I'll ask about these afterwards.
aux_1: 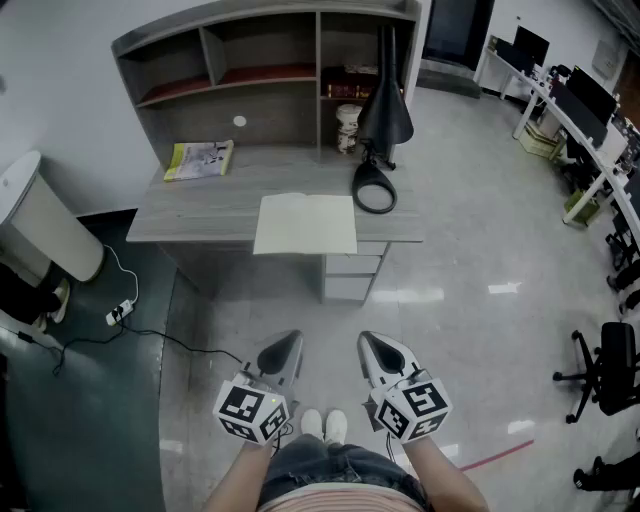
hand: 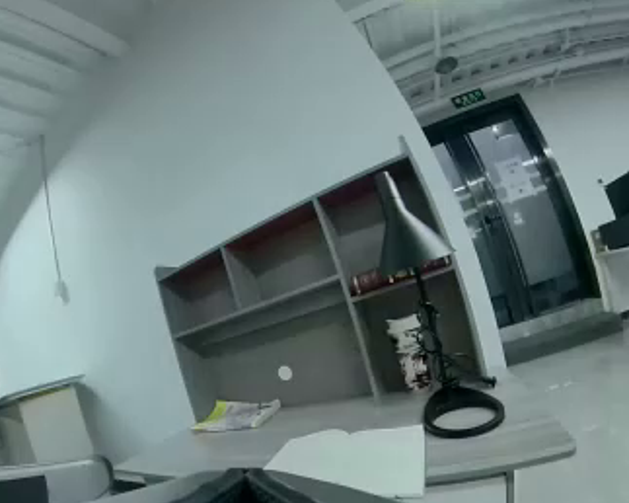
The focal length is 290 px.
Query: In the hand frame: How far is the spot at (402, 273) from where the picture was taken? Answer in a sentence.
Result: The z-distance from the camera to the spot at (402, 273) is 67.2 cm.
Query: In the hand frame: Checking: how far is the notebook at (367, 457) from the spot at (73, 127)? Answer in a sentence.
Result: The actual distance between the notebook at (367, 457) and the spot at (73, 127) is close to 226.9 cm.
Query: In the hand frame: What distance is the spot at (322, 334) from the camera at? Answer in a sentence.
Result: The camera depth at the spot at (322, 334) is 86.8 cm.
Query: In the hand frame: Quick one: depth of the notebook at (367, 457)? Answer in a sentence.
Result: Relative to the camera, the notebook at (367, 457) sits at a depth of 41.6 cm.
